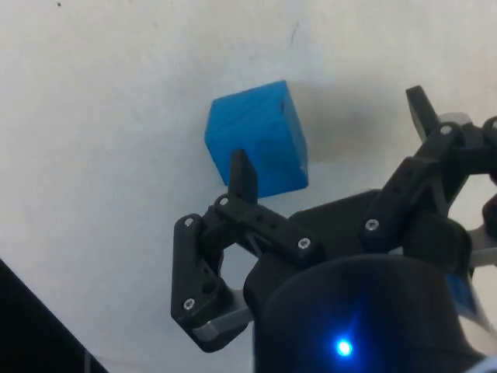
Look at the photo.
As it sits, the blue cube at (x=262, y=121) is 5.4cm tall.
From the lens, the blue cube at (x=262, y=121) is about 25.2cm away.
